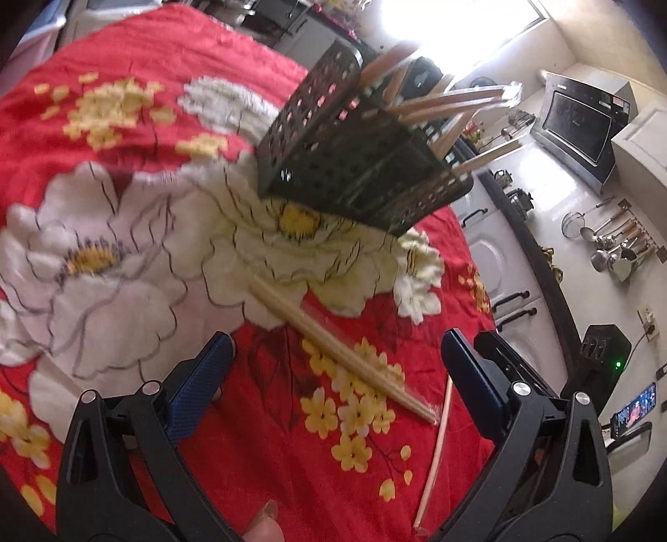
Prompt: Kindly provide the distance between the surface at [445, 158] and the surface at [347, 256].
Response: 16.0 centimeters.

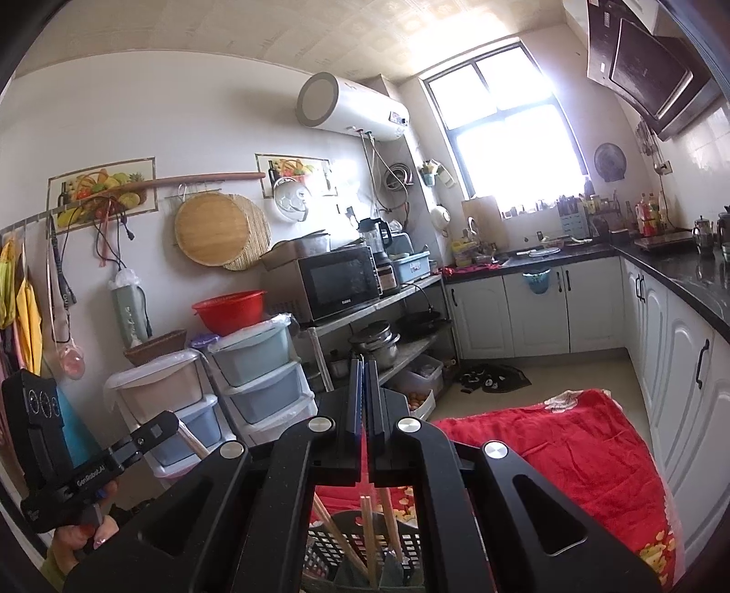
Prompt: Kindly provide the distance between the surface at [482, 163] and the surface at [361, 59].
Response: 137.4 centimeters.

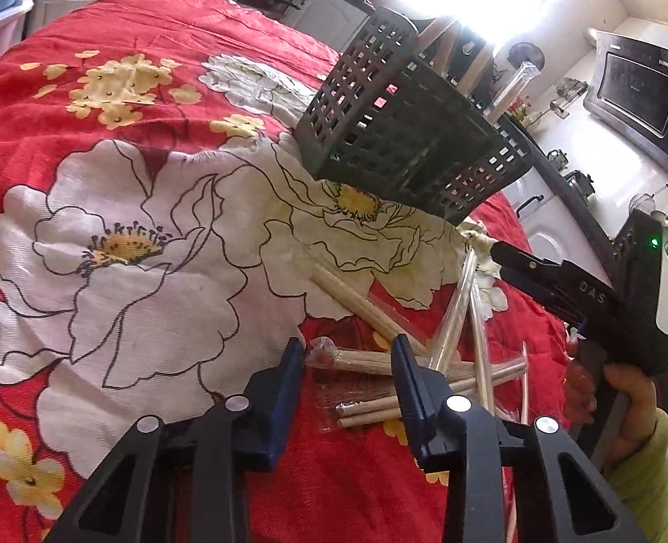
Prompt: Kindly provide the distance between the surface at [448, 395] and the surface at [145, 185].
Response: 14.2 centimeters.

